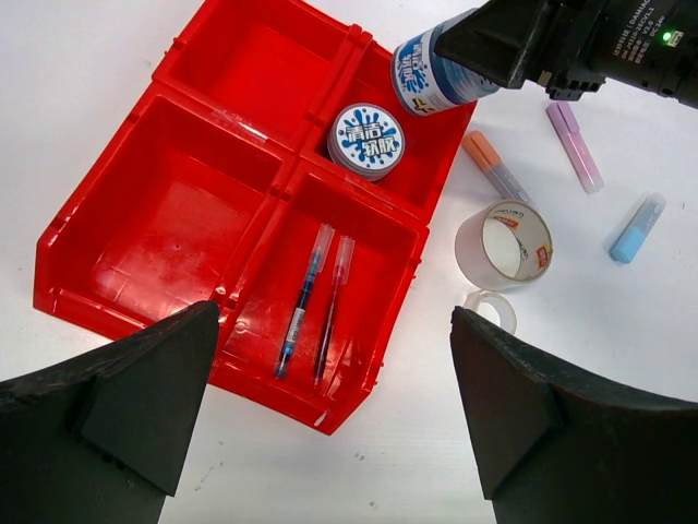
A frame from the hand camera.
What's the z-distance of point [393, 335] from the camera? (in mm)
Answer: Point [393, 335] sits about 403 millimeters away.
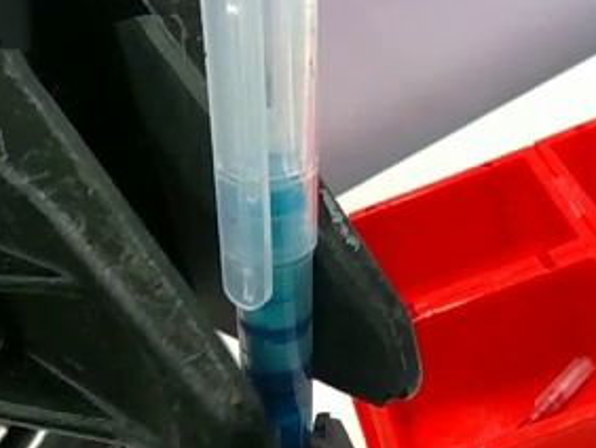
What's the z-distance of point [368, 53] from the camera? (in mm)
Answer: Point [368, 53] sits about 774 millimeters away.
